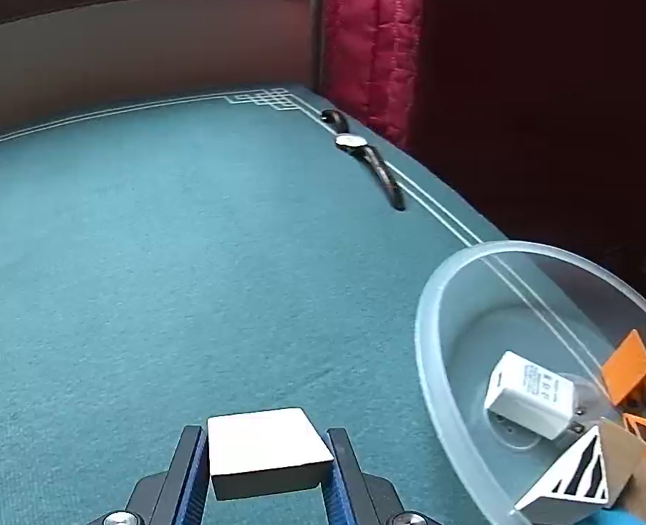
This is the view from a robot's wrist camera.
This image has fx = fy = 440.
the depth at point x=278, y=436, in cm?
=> 11.2
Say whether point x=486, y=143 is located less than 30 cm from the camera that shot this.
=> no
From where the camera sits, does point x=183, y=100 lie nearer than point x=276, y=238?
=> no
